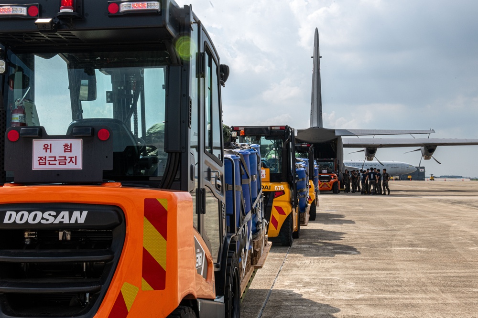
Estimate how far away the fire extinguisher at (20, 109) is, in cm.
318.8
